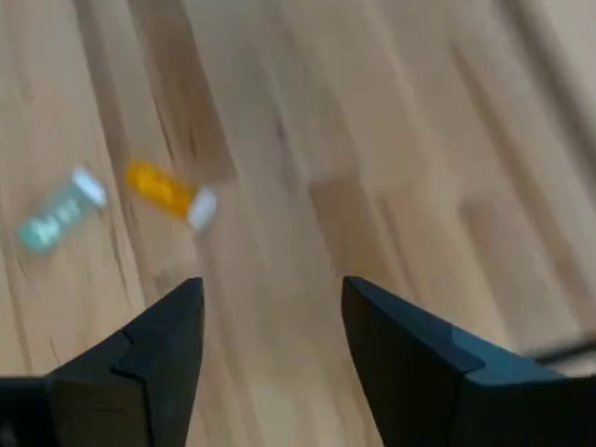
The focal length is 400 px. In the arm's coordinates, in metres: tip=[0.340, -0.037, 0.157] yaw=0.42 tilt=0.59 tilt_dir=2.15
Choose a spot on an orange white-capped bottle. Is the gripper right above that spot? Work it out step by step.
Orange white-capped bottle: at (188, 200)
Where the gripper would land: (283, 305)
Error right in the image ≈ -0.065 m
Error up in the image ≈ 0.073 m
Image right, in the arm's axes = (cos(yaw), sin(yaw)) = (cos(0.42), sin(0.42)) = (0.913, 0.408)
Image up, in the arm's axes = (-sin(yaw), cos(yaw)) = (-0.408, 0.913)
Move = error right × image right + error up × image up = -0.065 × (0.913, 0.408) + 0.073 × (-0.408, 0.913) = (-0.089, 0.040) m
Target = tip + move = (0.340, -0.037) + (-0.089, 0.040) = (0.251, 0.003) m
Length of the move = √((-0.089)² + 0.040²) = 0.098 m
Lined up (within 0.02 m)? 0.098 ≥ 0.02, so no
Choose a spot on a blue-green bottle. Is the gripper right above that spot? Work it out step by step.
Blue-green bottle: at (77, 200)
Where the gripper would land: (283, 305)
Error right in the image ≈ -0.144 m
Error up in the image ≈ 0.073 m
Image right, in the arm's axes = (cos(yaw), sin(yaw)) = (cos(0.42), sin(0.42)) = (0.913, 0.408)
Image up, in the arm's axes = (-sin(yaw), cos(yaw)) = (-0.408, 0.913)
Move = error right × image right + error up × image up = -0.144 × (0.913, 0.408) + 0.073 × (-0.408, 0.913) = (-0.161, 0.008) m
Target = tip + move = (0.340, -0.037) + (-0.161, 0.008) = (0.179, -0.029) m
Length of the move = √((-0.161)² + 0.008²) = 0.161 m
Lined up (within 0.02 m)? 0.161 ≥ 0.02, so no
